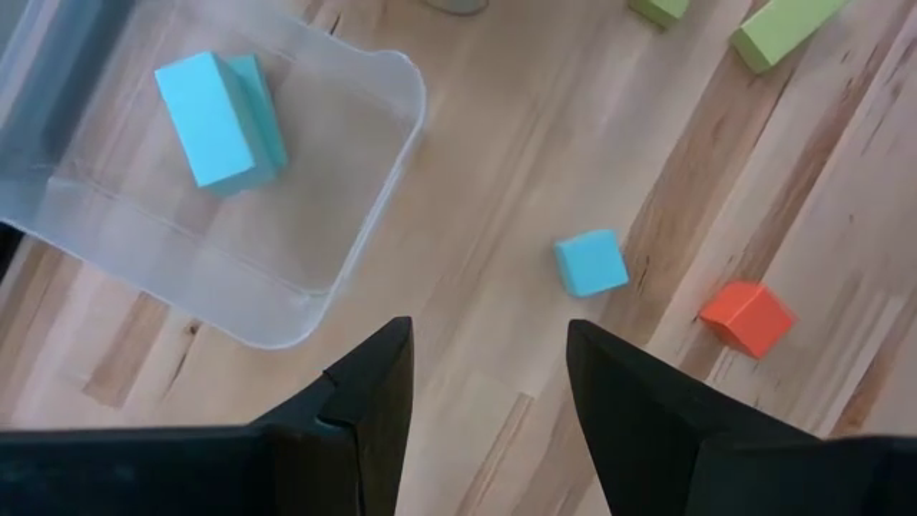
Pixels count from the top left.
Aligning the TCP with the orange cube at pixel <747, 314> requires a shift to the right.
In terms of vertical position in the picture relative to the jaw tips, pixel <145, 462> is further down.
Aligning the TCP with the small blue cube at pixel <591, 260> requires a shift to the right.
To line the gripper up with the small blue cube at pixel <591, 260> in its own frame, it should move 2.3 inches to the right and 1.1 inches down.
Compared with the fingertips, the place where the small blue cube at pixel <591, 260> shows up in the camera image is higher.
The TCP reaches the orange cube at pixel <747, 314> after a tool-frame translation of 5.7 inches to the right, 2.2 inches down and 5.1 inches forward.
